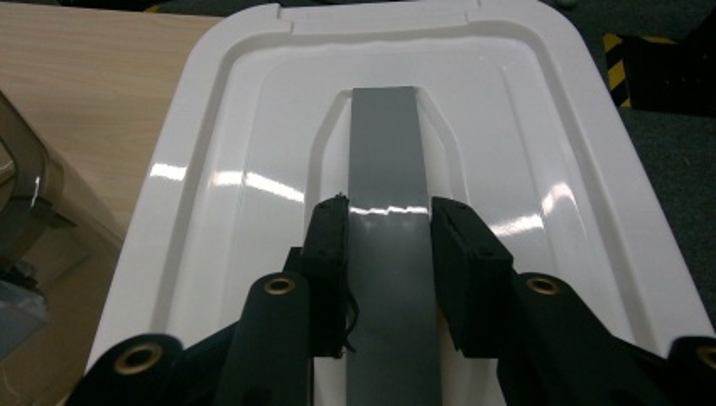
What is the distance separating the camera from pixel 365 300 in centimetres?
9.2

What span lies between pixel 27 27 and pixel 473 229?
0.528 metres

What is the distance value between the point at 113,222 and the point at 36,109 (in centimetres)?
16.6

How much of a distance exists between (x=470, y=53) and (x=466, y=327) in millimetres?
156

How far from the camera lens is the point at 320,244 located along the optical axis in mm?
79

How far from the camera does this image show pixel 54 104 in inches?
13.12

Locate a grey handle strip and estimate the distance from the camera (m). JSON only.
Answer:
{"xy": [384, 127], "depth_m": 0.136}

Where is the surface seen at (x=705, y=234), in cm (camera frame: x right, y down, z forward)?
(90.3, 8.2, 94.7)

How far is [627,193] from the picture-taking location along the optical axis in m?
0.118

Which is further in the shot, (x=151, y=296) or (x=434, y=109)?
(x=434, y=109)

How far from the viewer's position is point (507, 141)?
0.536 feet

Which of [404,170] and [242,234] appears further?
[242,234]

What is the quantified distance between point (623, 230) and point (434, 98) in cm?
9.8

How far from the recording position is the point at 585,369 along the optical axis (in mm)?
50

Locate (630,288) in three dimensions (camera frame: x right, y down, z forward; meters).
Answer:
(0.076, 0.024, 0.101)

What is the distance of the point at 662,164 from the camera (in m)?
1.055

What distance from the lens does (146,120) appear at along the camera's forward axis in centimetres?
31.6

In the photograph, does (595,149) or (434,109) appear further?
(434,109)
